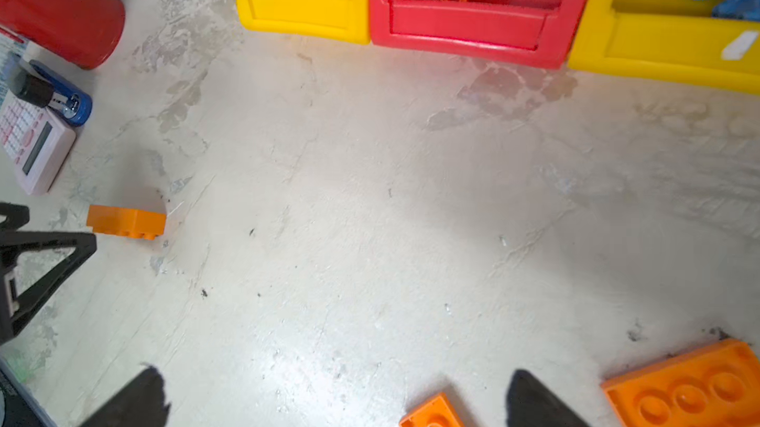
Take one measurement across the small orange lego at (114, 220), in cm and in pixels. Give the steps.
Real size ≈ 7.1 cm
Opposite edges: (87, 217), (164, 227)
Apparent size = √((164 - 87)² + (227 - 217)²) = 78 px
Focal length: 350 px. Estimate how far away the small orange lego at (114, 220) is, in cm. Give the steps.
Distance = focal length · real size / apparent size = 350 · 7.1 / 78 = 31.9 cm
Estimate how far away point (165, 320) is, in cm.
31.3
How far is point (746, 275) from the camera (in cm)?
18.1
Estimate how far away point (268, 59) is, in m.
0.326
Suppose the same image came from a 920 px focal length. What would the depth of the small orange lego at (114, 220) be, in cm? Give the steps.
Distance = focal length · real size / apparent size = 920 · 7.1 / 78 = 83.7 cm
